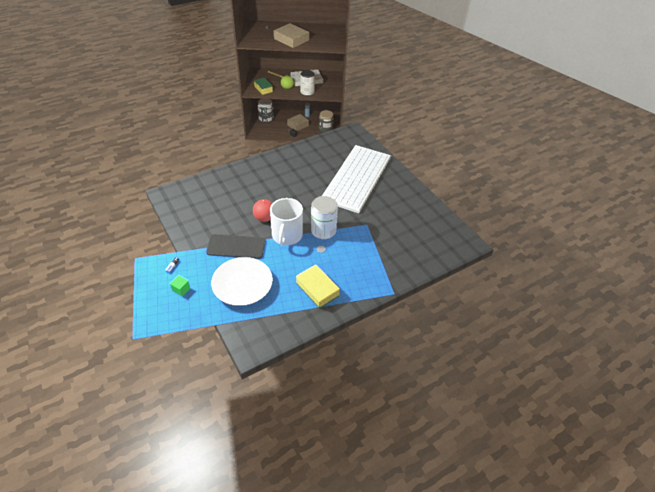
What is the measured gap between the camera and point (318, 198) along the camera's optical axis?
1414mm

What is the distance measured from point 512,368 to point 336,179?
1020mm

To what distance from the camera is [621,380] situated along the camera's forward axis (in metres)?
1.92

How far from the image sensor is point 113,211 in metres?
2.42

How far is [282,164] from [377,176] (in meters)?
0.32

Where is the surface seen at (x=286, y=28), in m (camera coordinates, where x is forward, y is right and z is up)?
(2.491, -0.206, 1.081)

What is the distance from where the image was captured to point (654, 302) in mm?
2170

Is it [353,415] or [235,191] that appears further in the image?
[353,415]

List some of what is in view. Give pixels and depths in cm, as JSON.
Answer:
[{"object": "plate", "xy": [241, 281], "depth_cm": 134.3}, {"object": "phone", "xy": [236, 246], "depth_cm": 142.0}, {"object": "can", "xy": [323, 217], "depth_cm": 139.0}, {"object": "block", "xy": [180, 285], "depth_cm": 129.0}]

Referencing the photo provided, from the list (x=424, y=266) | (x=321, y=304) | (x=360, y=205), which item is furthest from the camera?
(x=360, y=205)

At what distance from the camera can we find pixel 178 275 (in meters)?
1.31

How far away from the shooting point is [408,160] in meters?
2.76

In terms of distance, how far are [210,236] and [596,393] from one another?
152.5 centimetres

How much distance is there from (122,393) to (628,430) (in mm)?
1818

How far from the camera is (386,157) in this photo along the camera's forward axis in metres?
1.70

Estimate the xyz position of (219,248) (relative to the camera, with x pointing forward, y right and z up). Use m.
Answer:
(1.414, -0.306, -0.006)

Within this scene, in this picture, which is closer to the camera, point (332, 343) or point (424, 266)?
point (424, 266)

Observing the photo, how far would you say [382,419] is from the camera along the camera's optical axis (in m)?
1.78
